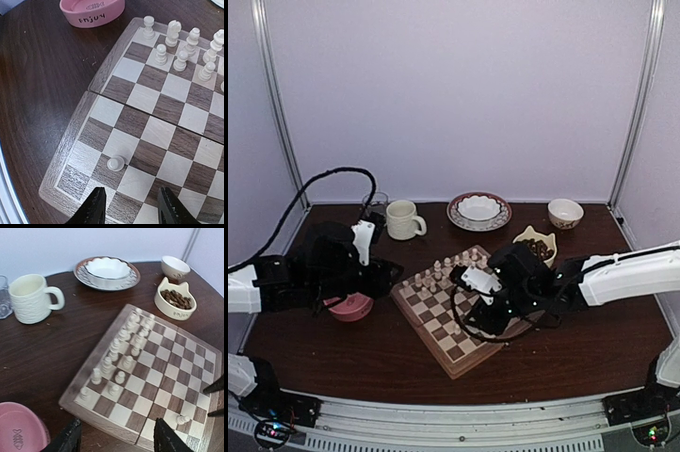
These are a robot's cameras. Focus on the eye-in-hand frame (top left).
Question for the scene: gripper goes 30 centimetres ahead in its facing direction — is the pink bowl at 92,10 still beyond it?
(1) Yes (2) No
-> 2
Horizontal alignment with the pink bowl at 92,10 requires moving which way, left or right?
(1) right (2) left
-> 2
